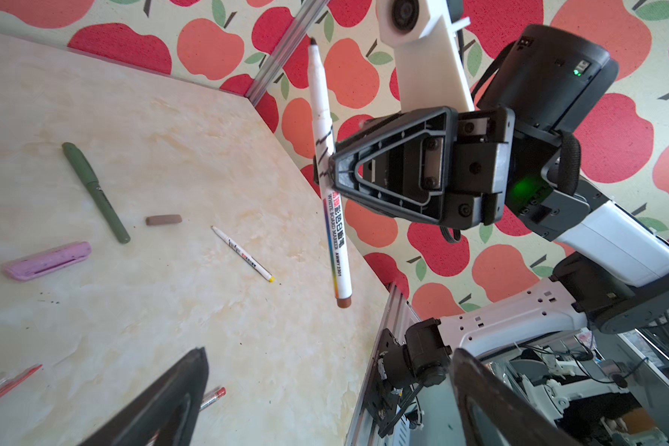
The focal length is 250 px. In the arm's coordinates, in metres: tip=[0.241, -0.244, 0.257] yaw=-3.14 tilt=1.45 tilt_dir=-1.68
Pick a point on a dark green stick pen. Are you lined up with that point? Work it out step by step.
Dark green stick pen: pixel (96, 191)
Going straight down, the gripper lands: below the image
Gap right in the image ≈ -0.166 m
Gap up in the image ≈ 0.219 m
Image right, in the arm's axes = (cos(yaw), sin(yaw)) = (cos(-3.14), sin(-3.14)) = (-1.000, -0.002)
Image up, in the arm's axes = (-sin(yaw), cos(yaw)) = (0.002, -1.000)
Move = gap right × image right + gap up × image up = -0.166 × (-1.000, -0.002) + 0.219 × (0.002, -1.000) = (0.166, -0.219) m
Goal = tip + move = (0.241, -0.244) + (0.166, -0.219) = (0.407, -0.463) m
Distance to move = √(0.166² + (-0.219)²) = 0.275 m
Lined up (within 0.02 m)? 0.275 ≥ 0.02, so no
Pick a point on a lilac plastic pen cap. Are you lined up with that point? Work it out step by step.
Lilac plastic pen cap: pixel (47, 260)
Going straight down, the gripper lands: below the image
Gap right in the image ≈ -0.145 m
Gap up in the image ≈ 0.125 m
Image right, in the arm's axes = (cos(yaw), sin(yaw)) = (cos(-3.14), sin(-3.14)) = (-1.000, -0.002)
Image up, in the arm's axes = (-sin(yaw), cos(yaw)) = (0.002, -1.000)
Move = gap right × image right + gap up × image up = -0.145 × (-1.000, -0.002) + 0.125 × (0.002, -1.000) = (0.145, -0.125) m
Goal = tip + move = (0.241, -0.244) + (0.145, -0.125) = (0.386, -0.369) m
Distance to move = √(0.145² + (-0.125)²) = 0.191 m
Lined up (within 0.02 m)? 0.191 ≥ 0.02, so no
